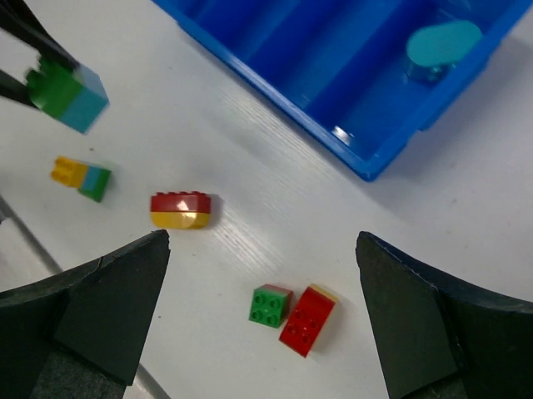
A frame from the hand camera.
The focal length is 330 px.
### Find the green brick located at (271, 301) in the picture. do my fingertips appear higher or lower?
higher

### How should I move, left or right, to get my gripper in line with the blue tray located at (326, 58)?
right

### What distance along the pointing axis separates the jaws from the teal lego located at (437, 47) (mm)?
217 millimeters

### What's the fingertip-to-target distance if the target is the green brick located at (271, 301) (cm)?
19.2 centimeters

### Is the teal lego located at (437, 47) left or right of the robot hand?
right

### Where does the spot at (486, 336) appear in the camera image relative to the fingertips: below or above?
below

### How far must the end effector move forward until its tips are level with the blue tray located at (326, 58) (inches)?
10.8 inches

